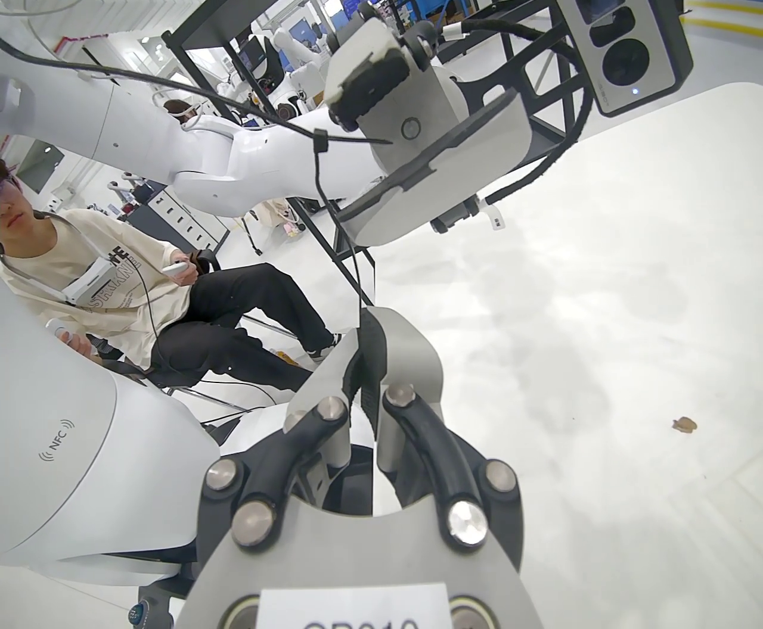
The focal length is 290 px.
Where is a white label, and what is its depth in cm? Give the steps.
Position in the image: (398, 606)
Edge pixels: (259, 606), (449, 606)
Size in the image = 449 - 259 = 190 px
True size ≈ 3.2 cm
Distance from the camera = focal length * true size / size in the image = 290 * 3.2 / 190 = 4.9 cm
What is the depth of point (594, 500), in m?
0.18
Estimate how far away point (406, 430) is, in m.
0.07
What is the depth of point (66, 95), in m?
0.25
